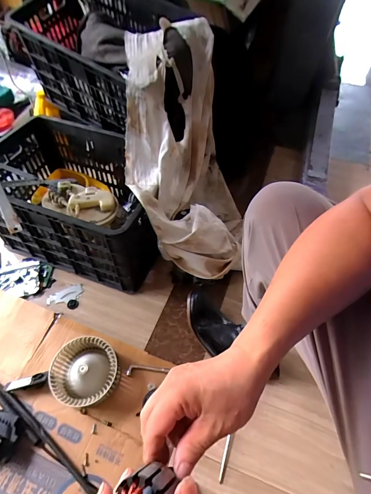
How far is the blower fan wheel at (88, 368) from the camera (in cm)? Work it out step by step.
Edge pixels: (83, 336), (83, 408)
True size ≈ 16.5 cm
Size in the image = 408 - 336 = 72 px
Focal length ≈ 290 px
Depth = focal length × true size / size in the image = 290 × 16.5 / 72 = 66.5 cm
